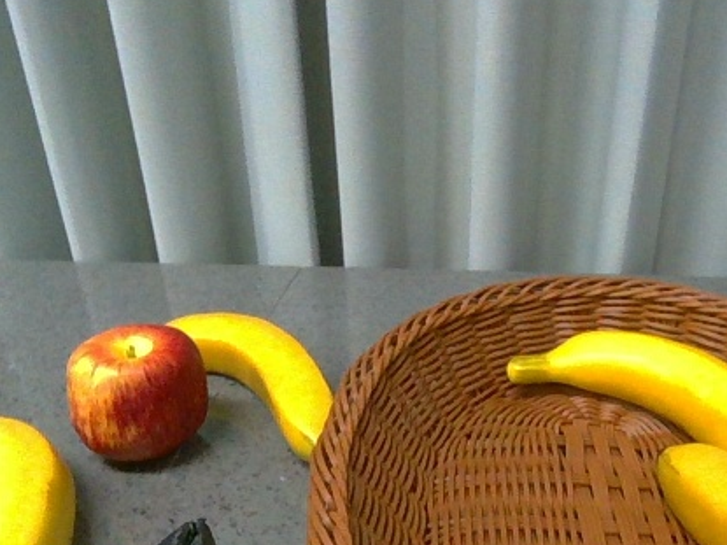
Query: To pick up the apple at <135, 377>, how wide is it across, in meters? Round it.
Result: 0.07 m, roughly.
